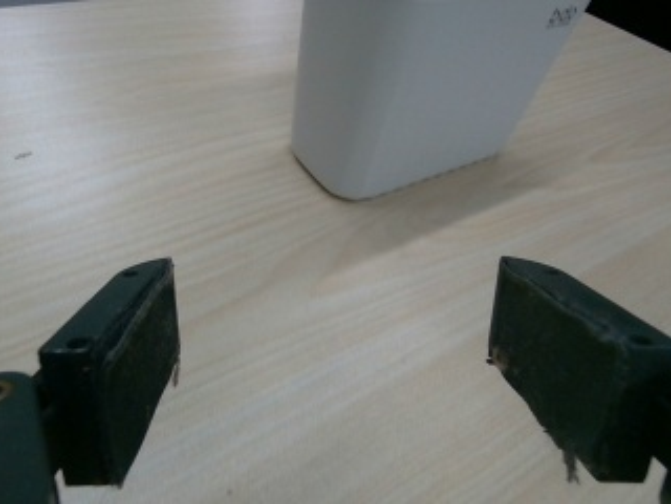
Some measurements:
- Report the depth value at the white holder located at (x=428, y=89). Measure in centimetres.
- 22.0 cm
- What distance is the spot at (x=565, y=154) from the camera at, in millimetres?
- 338 mm
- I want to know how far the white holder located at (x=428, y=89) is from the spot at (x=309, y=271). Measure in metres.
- 0.104 m
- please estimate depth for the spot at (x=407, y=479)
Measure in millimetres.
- 165 mm
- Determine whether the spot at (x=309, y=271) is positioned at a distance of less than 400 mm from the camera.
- Yes
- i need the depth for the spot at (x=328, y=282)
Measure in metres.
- 0.218 m
